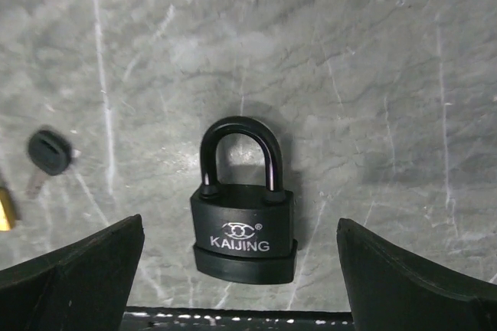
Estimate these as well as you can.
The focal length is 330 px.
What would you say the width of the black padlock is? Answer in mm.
52

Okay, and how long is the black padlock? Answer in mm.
87

